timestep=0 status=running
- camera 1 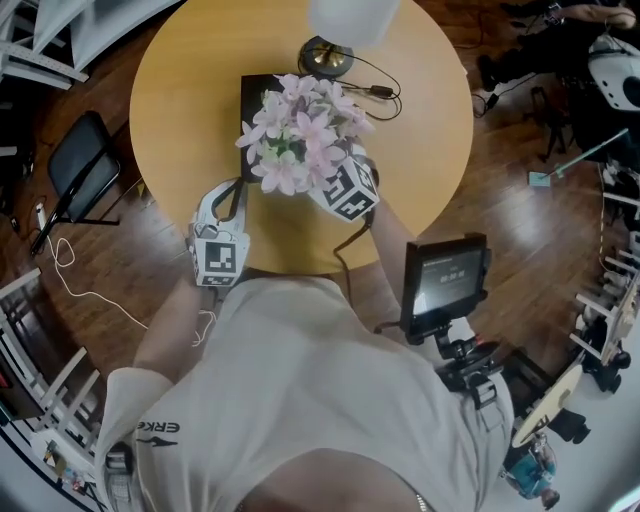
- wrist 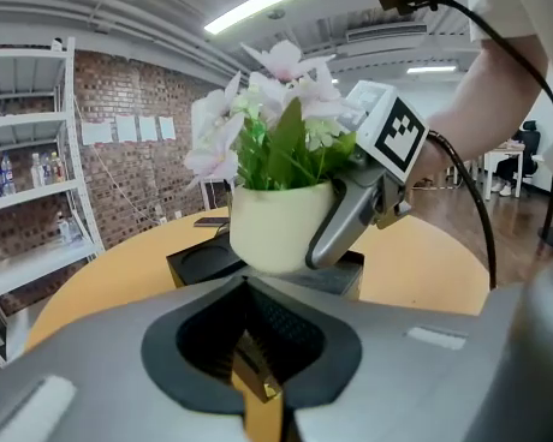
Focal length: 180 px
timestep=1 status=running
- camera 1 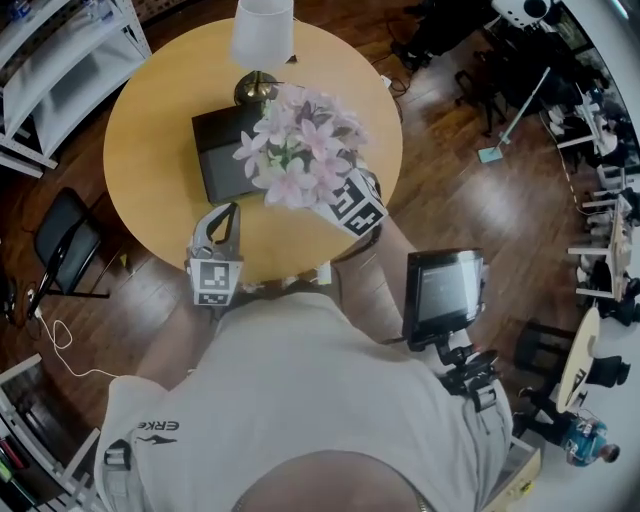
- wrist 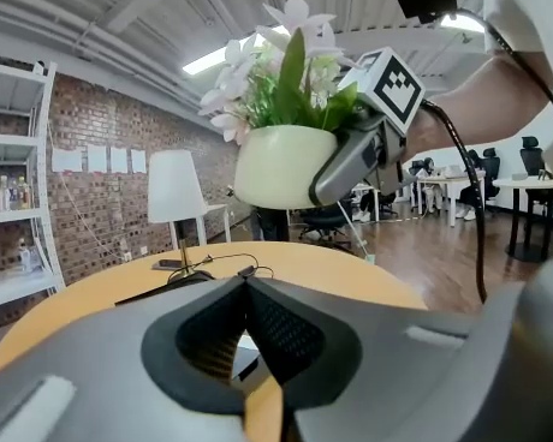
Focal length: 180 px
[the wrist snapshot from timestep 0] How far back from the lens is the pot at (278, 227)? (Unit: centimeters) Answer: 13.1 centimeters.
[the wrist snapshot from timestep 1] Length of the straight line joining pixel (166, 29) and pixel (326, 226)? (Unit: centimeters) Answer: 317.1 centimeters.
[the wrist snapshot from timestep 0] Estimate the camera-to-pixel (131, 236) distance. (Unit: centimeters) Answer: 153.8 centimeters.
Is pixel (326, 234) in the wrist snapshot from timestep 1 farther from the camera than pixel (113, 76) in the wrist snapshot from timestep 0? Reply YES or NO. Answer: YES.
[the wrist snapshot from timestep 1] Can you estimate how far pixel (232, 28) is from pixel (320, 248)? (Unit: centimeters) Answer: 254.6 centimeters.
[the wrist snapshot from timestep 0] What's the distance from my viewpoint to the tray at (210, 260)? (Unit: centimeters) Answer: 28.8 centimeters.
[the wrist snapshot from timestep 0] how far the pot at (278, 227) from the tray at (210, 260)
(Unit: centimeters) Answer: 20.0 centimeters.
